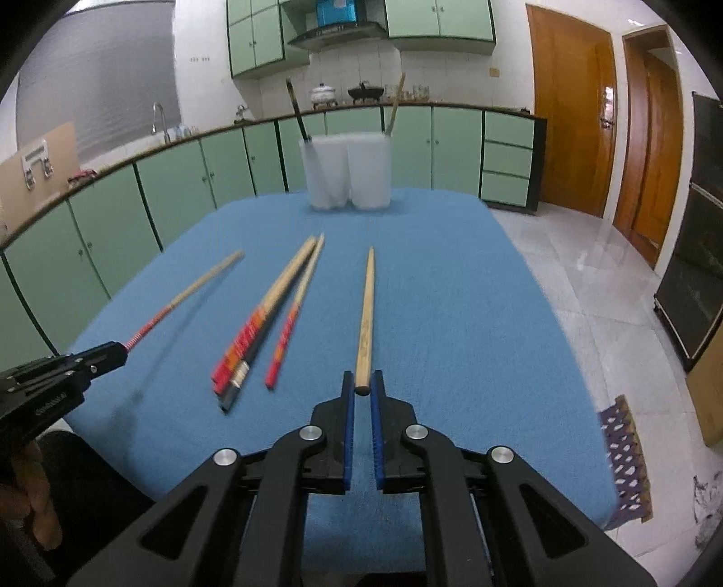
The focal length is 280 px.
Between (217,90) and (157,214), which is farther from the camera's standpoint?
(217,90)

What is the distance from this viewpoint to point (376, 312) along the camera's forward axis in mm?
238

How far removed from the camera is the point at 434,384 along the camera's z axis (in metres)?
0.176

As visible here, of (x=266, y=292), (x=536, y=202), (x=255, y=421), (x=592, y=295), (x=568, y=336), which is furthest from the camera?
(x=536, y=202)

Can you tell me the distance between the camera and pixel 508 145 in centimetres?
150.7

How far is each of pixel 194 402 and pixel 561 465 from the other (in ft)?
0.829

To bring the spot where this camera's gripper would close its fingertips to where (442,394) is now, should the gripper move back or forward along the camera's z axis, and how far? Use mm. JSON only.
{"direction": "forward", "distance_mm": 40}

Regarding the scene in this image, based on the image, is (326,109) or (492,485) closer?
(492,485)

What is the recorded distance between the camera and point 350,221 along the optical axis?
15.97 inches

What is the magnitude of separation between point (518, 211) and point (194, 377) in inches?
88.43

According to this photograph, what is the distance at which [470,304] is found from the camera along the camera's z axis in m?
0.237

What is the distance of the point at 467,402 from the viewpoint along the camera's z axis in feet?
0.530

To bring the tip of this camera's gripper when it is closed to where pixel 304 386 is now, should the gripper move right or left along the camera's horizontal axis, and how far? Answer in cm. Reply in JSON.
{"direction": "left", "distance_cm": 4.0}

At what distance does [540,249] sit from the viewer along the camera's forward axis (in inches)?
52.75

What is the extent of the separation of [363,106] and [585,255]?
185.7cm

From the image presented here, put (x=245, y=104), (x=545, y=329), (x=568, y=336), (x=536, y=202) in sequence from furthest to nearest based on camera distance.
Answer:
(x=245, y=104) > (x=536, y=202) > (x=568, y=336) > (x=545, y=329)

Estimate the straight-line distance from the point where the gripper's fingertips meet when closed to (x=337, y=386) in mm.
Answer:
57

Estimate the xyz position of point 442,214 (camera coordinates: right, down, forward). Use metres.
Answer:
(0.128, -0.150, 0.413)

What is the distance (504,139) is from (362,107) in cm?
106.7

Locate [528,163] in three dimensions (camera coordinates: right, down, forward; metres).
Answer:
(1.195, -1.039, 1.525)

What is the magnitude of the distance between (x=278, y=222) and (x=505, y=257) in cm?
34.8

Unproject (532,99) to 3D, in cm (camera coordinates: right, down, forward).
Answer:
(146.5, -179.8, 152.2)

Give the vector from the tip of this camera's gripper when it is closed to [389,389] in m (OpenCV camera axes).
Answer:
(0.017, 0.017, 0.047)

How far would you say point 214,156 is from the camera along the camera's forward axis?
4.761 feet

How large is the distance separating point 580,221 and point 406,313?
8.142 ft

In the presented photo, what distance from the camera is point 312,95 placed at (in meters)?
1.859

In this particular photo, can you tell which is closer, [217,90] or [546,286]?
[546,286]
